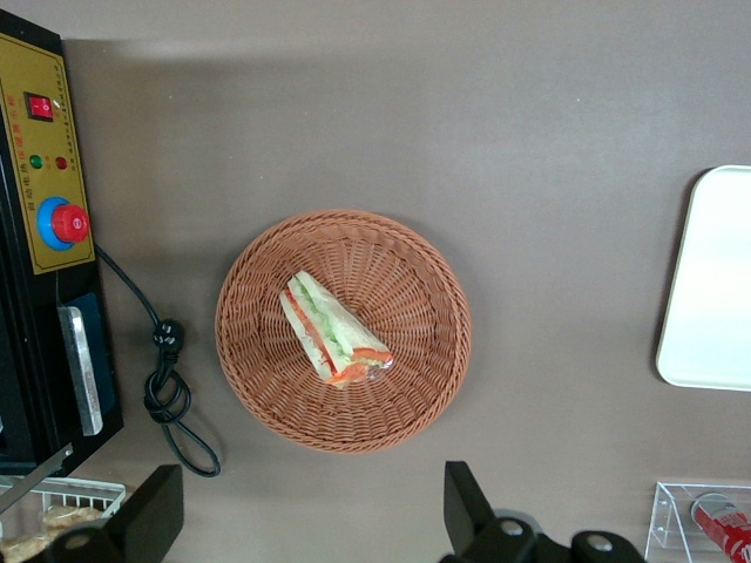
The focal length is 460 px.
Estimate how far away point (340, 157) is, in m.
0.53
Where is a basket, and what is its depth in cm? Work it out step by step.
Pixel: (410, 388)
Opposite edges: (215, 331), (469, 331)
Apparent size = 469 - 215 = 254 px
True size ≈ 29.4 cm
Distance from the camera = focal length * true size / apparent size = 460 * 29.4 / 254 = 53.2 cm
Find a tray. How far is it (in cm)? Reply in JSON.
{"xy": [709, 283], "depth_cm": 53.7}
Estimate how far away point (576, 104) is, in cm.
50.9
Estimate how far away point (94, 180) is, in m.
0.55
